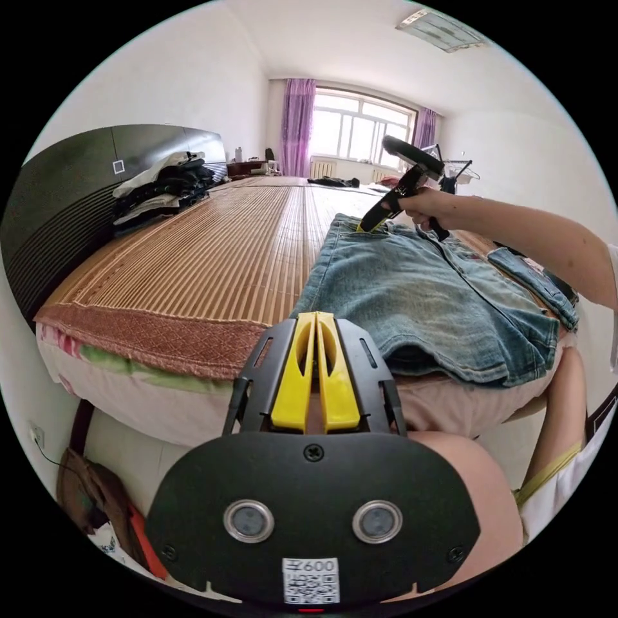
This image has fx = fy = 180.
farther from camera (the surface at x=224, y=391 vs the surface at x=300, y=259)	The surface at x=300, y=259.
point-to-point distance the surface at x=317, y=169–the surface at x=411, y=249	688.2 centimetres.
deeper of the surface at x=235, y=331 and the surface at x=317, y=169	The surface at x=317, y=169.
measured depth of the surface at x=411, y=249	51.5 centimetres.
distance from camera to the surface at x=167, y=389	20.5 centimetres.
